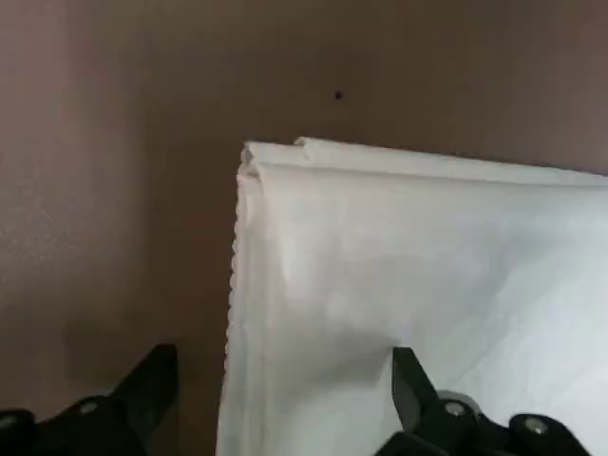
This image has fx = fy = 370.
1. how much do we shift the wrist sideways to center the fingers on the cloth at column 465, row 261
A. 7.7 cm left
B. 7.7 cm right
B.
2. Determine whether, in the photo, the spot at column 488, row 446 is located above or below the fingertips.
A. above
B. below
B.
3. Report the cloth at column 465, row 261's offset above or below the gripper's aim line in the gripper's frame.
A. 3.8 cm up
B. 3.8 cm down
A.
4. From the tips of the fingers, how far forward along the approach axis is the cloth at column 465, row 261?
0.9 cm.
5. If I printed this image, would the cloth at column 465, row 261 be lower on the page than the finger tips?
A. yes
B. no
B.
